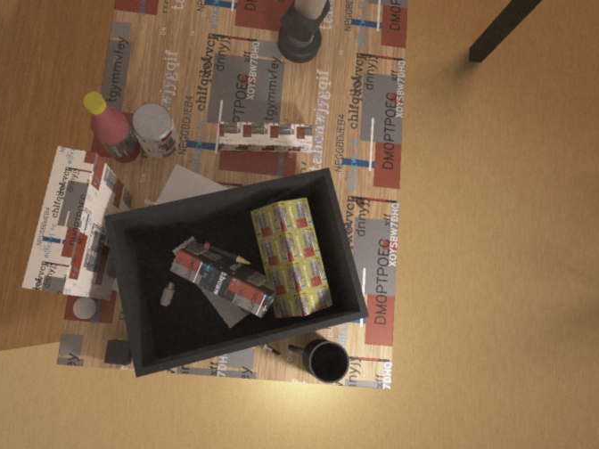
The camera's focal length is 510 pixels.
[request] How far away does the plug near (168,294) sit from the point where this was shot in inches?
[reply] 37.4 in.
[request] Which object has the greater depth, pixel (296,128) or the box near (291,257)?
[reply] Pixel (296,128).
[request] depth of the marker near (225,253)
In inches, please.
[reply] 35.6 in.
